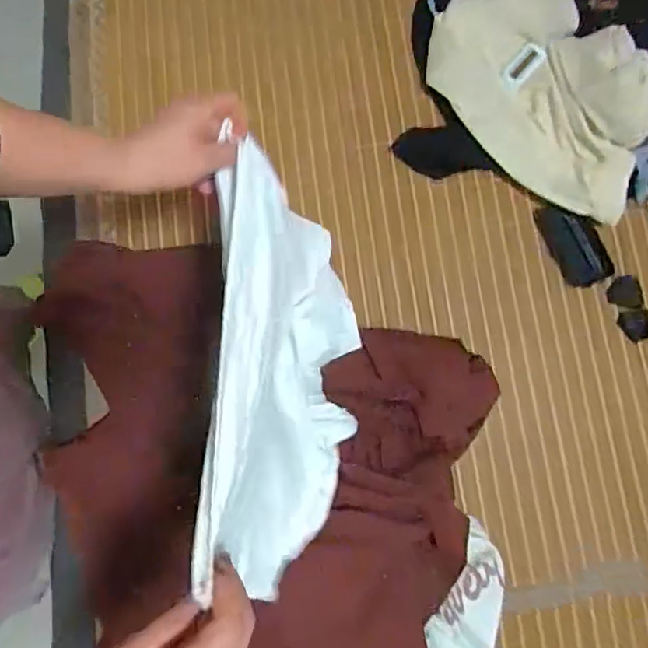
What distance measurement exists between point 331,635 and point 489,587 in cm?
17.9

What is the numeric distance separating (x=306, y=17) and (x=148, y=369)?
47.3cm

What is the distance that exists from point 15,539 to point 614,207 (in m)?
0.728

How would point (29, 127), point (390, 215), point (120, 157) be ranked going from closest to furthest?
point (29, 127), point (120, 157), point (390, 215)

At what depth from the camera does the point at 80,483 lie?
0.622m

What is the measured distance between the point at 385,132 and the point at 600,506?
50.2 cm

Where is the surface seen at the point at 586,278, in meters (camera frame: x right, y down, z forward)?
(0.308, -0.056, 0.698)

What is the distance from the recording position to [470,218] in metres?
0.728

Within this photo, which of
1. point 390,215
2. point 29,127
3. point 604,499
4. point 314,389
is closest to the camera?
point 29,127

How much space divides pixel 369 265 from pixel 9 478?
1.600 feet

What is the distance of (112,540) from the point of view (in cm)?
60.0

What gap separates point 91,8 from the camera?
0.724 metres

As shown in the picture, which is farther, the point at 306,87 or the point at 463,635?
the point at 306,87

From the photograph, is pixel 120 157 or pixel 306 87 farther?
pixel 306 87

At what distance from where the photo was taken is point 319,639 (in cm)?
57.3

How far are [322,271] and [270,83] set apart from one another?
275 mm

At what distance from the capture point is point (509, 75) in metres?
0.695

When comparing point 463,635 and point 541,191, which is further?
point 541,191

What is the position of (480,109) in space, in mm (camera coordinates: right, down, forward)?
(191, -263, 691)

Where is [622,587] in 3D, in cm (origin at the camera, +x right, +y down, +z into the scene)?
(30.7, 27.0, 64.5)

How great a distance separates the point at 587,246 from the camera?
2.279ft

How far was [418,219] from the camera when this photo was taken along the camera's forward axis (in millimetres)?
744

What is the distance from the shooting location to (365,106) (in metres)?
0.715
